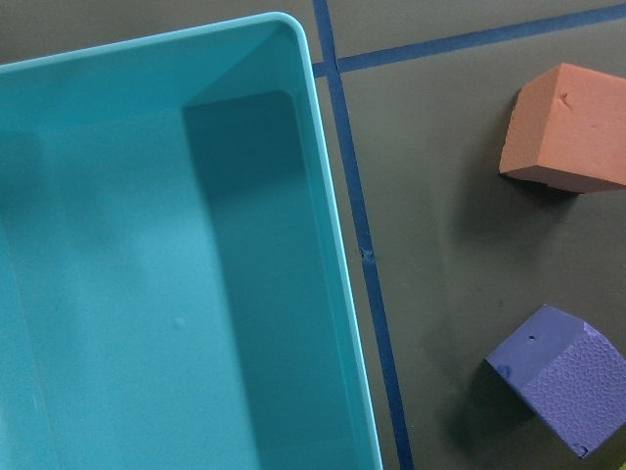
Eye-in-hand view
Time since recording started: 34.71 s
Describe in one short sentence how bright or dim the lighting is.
The lighting is fairly dim, with soft shadows on the surface.
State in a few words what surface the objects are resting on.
A grey surface with blue lines
Distance of point (266, 68) from the lens?
Approximately 0.274 meters.
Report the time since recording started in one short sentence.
The time since recording started is 34.71 s.
how far the orange cube at (567, 127) from the purple cube at (552, 387)
0.157 meters
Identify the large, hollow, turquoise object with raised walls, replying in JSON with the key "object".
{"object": "bin"}
Of point (559, 446) and the purple cube at (552, 387), which one is farther from the camera?
Point (559, 446) is farther.
Give me the depth of the orange cube at (567, 127).
Approximately 0.267 meters.
